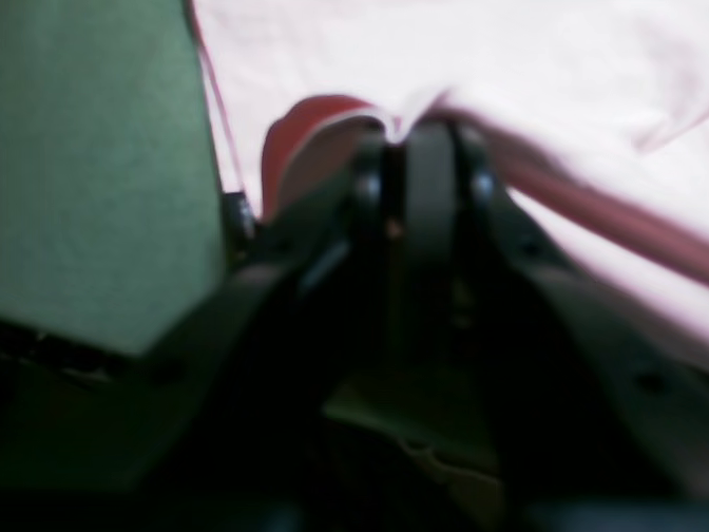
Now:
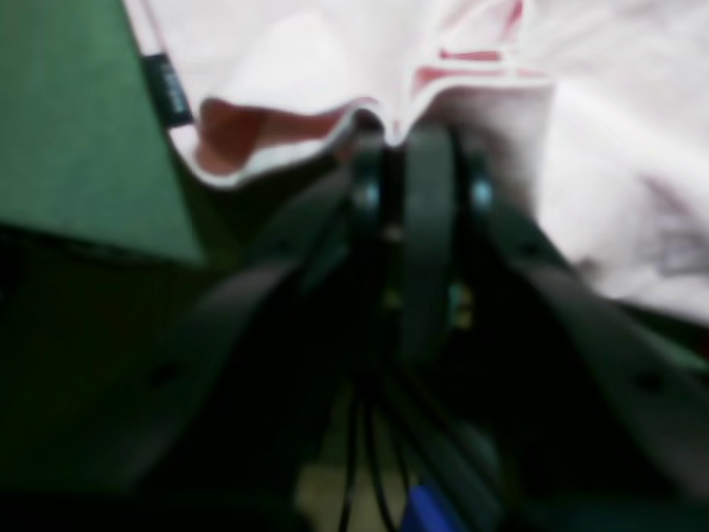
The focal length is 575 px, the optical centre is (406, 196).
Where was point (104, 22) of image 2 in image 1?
[196, 165]
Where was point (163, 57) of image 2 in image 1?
[241, 194]
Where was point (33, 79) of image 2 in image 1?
[128, 210]
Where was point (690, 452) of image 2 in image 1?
on the gripper
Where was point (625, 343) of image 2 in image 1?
on the gripper
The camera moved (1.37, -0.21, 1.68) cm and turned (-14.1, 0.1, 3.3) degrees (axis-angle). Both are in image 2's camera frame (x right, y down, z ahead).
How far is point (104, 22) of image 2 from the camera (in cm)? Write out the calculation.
In image 1: (196, 165)
Lens distortion: small
With the camera's turn undone = (196, 165) rotated by (14.1, -0.1, -3.3) degrees = (180, 31)
Shift in x = 180 − 104 = 76 px
Pixels from centre = 180 − 406 = -226 px
Depth = (focal length × move right − pixels from centre × move ahead) / shift = (575 × 1.37 − (-226) × 1.68) / 76 = (787.75 − (-379.68)) / 76 = 1167.43 / 76 = 15.4 cm
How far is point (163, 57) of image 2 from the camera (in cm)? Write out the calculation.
In image 1: (241, 194)
Lens distortion: small
With the camera's turn undone = (241, 194) rotated by (14.1, -0.1, -3.3) degrees = (231, 60)
Shift in x = 231 − 163 = 68 px
Pixels from centre = 231 − 406 = -175 px
Depth = (focal length × move right − pixels from centre × move ahead) / shift = (575 × 1.37 − (-175) × 1.68) / 68 = (787.75 − (-294)) / 68 = 1081.75 / 68 = 15.9 cm
